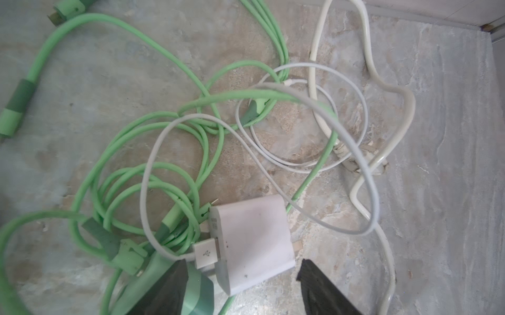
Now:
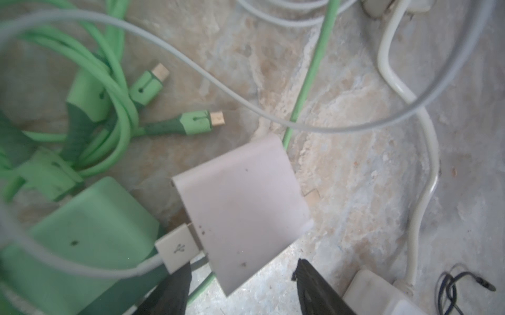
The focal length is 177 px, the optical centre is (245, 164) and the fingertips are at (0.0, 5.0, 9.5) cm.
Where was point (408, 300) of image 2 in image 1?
out of view
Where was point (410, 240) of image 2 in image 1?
out of view
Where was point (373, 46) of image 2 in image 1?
[348, 185]
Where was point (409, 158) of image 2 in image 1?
[375, 263]
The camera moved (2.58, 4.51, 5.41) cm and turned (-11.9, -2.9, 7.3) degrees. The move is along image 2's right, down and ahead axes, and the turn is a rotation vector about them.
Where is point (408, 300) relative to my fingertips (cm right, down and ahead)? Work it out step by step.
Match in image 1: out of view, so can't triangulate
Estimated depth ~ 12.2 cm
Right of the camera ~ 11.4 cm
Down from the camera ~ 8.8 cm
Offset = (right, down, depth) - fingertips = (11.4, 8.8, 12.2) - (0.0, 5.0, 9.5) = (11.4, 3.8, 2.7) cm
Would the fingertips close on that exact spot? no
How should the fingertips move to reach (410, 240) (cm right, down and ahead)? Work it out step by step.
Match in image 1: out of view, so can't triangulate
Estimated depth ~ 15.1 cm
Right of the camera ~ 14.2 cm
Down from the camera ~ 6.0 cm
Offset = (right, down, depth) - fingertips = (14.2, 6.0, 15.1) - (0.0, 5.0, 9.5) = (14.2, 1.0, 5.6) cm
Would the fingertips close on that exact spot? no
